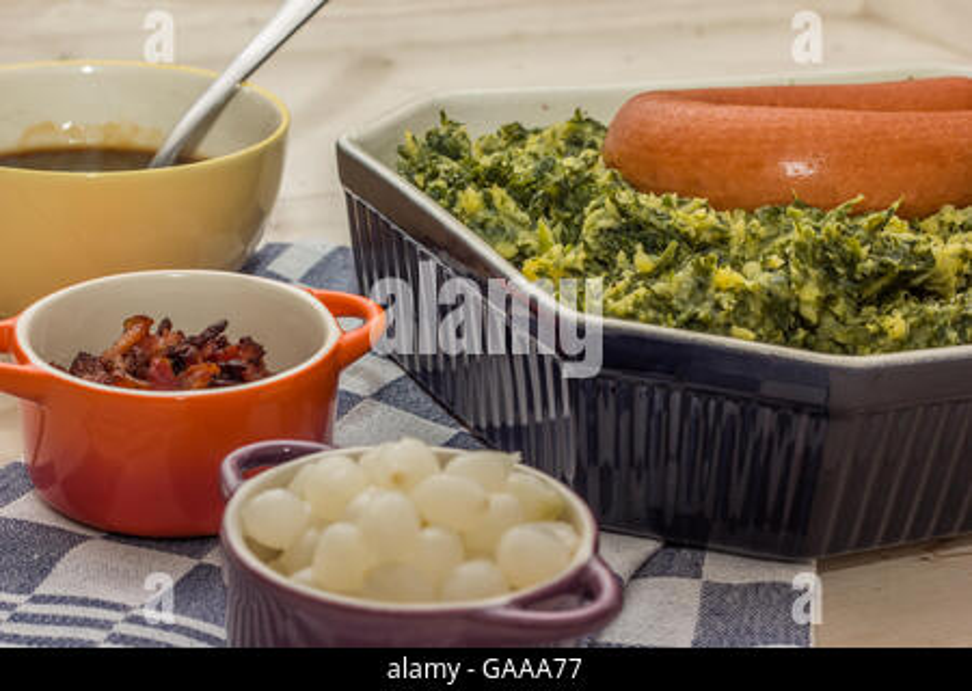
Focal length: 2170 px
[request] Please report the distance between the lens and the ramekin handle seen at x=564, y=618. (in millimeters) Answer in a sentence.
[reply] I'd estimate 627 millimetres.
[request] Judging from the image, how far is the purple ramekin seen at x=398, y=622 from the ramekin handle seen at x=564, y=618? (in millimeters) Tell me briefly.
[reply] ~48 millimetres
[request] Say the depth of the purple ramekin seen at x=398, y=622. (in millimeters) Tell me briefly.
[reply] Around 627 millimetres.
